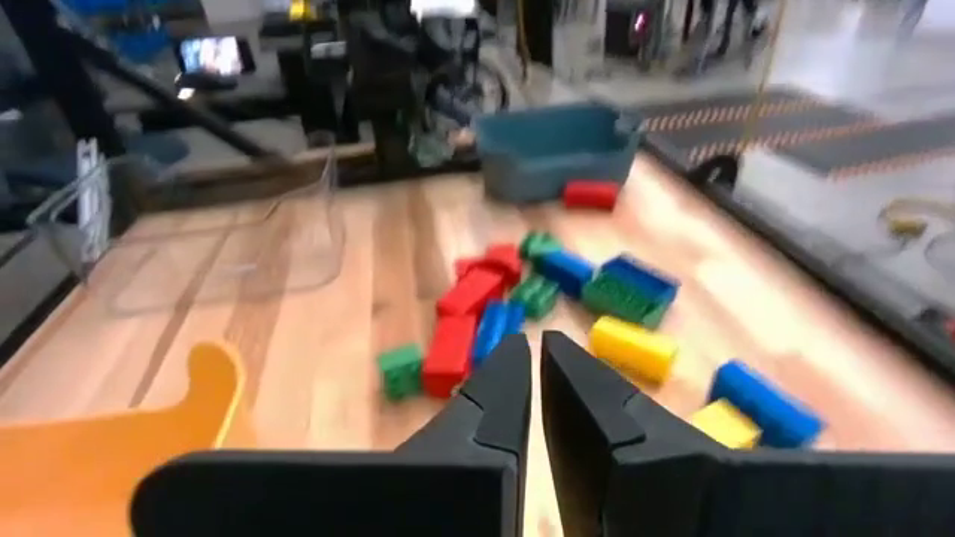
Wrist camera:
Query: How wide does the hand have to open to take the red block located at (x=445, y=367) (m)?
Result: approx. 0.03 metres
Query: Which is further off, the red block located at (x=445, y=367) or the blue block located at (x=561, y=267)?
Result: the blue block
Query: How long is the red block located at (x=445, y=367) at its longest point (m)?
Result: approx. 0.07 metres
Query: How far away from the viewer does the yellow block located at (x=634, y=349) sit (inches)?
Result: approx. 14 inches
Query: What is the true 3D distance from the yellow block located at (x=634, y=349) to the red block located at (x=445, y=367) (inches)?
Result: approx. 5 inches
